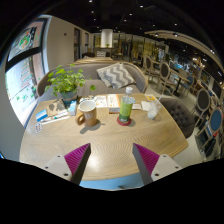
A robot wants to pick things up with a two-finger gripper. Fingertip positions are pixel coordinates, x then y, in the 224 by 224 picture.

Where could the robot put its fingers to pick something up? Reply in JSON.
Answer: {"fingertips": [[122, 92], [134, 95]]}

